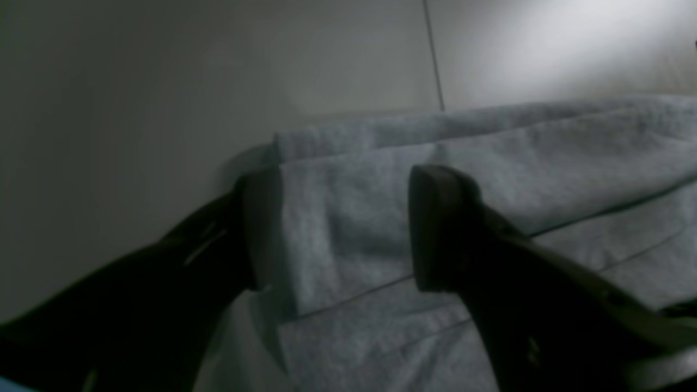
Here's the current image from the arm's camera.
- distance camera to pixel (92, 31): 13.9 cm
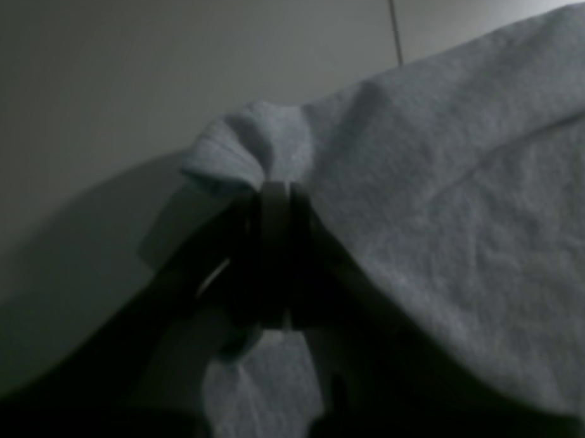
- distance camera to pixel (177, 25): 13.4 cm
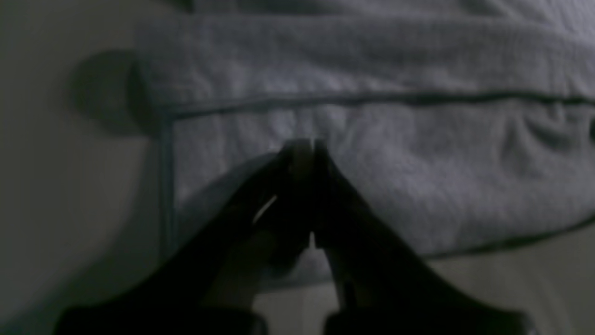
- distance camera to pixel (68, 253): 10.7 cm
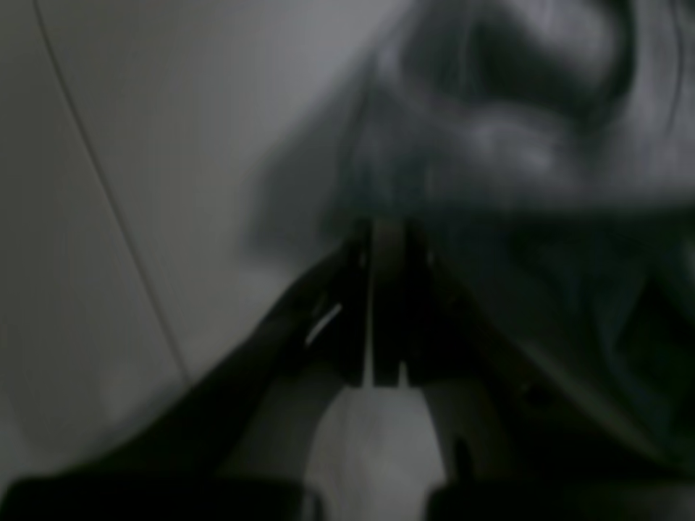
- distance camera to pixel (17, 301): 13.0 cm
